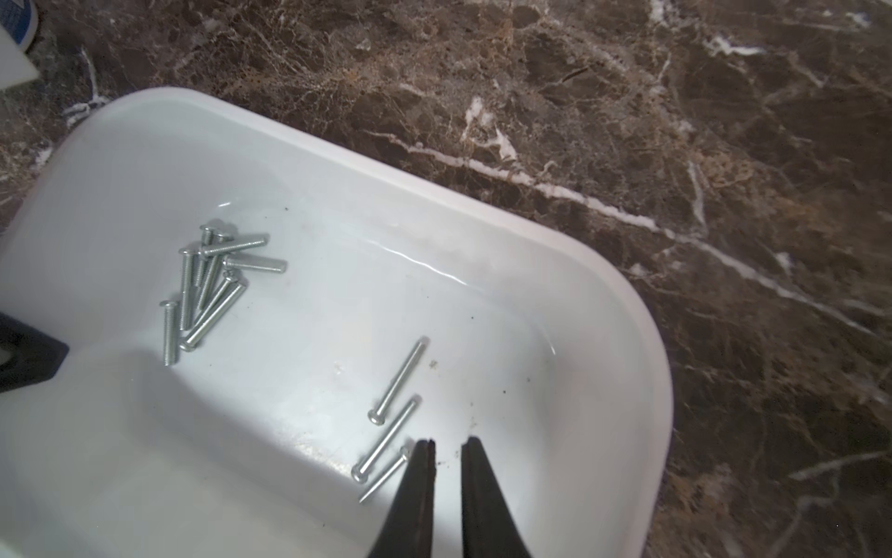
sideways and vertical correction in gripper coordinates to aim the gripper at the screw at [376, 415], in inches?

left 1.4in and down 1.6in

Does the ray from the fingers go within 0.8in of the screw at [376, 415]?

no

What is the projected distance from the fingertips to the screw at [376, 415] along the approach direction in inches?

2.0in

